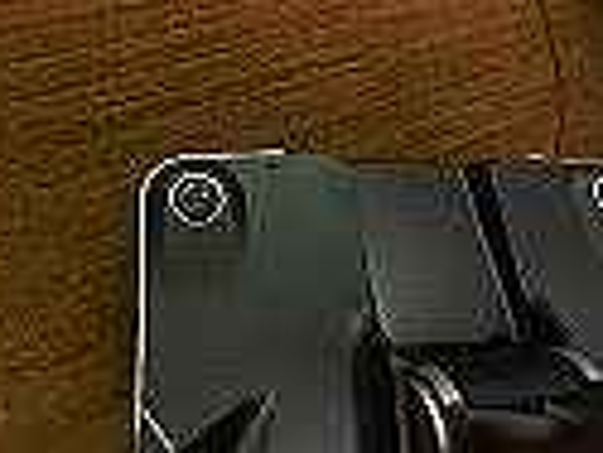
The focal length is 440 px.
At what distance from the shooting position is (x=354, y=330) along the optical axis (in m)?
0.449

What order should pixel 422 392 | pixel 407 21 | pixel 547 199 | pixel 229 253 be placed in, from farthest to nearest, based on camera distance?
pixel 407 21, pixel 547 199, pixel 229 253, pixel 422 392

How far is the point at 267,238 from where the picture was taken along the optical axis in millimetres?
466

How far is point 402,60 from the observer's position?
2.880ft

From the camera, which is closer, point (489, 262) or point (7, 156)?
point (489, 262)

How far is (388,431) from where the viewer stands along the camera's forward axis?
1.349 feet

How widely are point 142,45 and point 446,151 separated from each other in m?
0.604

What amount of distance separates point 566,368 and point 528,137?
0.630 metres

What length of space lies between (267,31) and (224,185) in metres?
0.486

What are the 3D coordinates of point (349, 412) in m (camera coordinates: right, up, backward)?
(0.047, -0.179, -0.419)

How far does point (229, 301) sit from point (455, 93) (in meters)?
0.686

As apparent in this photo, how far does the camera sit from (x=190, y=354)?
422 mm

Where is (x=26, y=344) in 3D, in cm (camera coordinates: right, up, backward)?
(-40.3, -17.5, -67.9)

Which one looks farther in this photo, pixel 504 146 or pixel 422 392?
pixel 504 146

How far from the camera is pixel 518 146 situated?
0.901m

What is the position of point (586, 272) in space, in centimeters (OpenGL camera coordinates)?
(37.0, -6.0, -54.0)

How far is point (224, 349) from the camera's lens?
42.7 centimetres

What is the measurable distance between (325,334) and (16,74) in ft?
2.236

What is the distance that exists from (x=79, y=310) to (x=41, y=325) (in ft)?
0.176

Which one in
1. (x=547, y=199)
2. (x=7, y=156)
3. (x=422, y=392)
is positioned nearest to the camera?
(x=422, y=392)

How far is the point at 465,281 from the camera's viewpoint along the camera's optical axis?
0.528 metres

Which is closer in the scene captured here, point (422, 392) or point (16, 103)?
point (422, 392)

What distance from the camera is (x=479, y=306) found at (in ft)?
1.706
